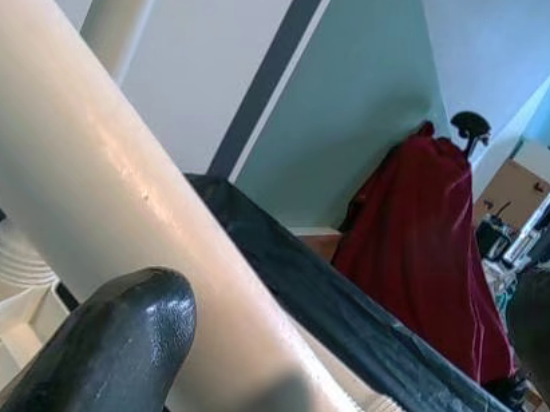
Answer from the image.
Can you tell how far pixel (395, 356) is from the camera? Answer in cm. Answer: 81.9 centimetres.
In this picture, how far from the camera is pixel (71, 344)? Answer in cm. Answer: 6.8 centimetres.
I'm wondering how far pixel (230, 321) is from pixel (170, 171). Answer in cm. Answer: 3.7 centimetres.
What's the spatial distance between pixel (71, 344) and pixel (395, 356)? Answer in cm. Answer: 80.9 centimetres.
quick check: pixel (217, 186) or pixel (230, 321) closer to cam? Answer: Pixel (230, 321).
